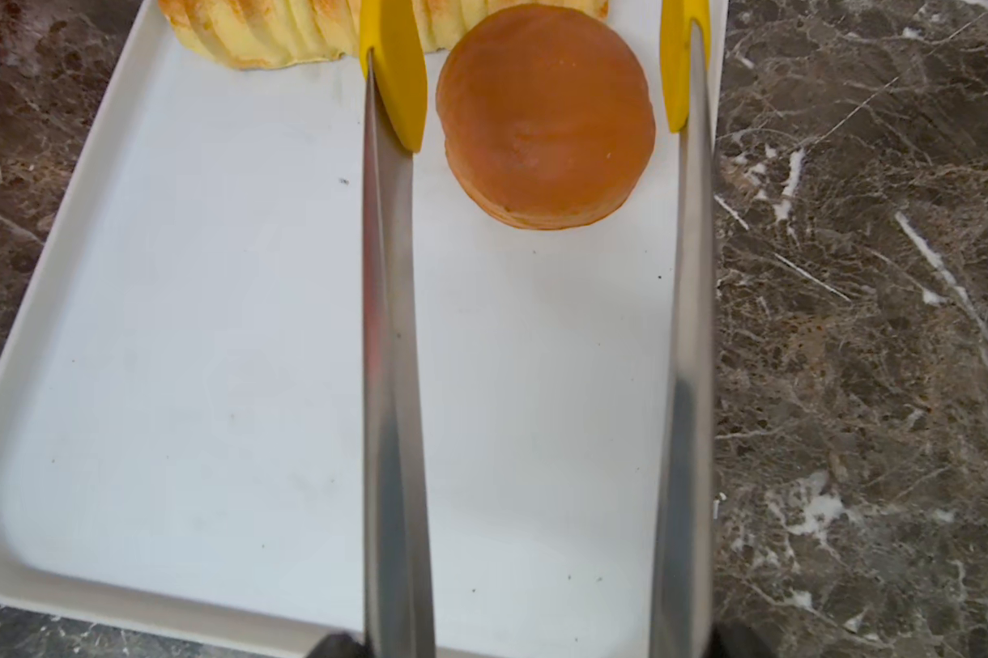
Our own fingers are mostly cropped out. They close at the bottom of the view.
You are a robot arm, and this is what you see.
Robot, how far are your fingertips from the white tray near x=157, y=488 in meters? 0.192 metres
How far away from the fingertips is the round brown bun near x=541, y=91 in meters? 0.194 metres
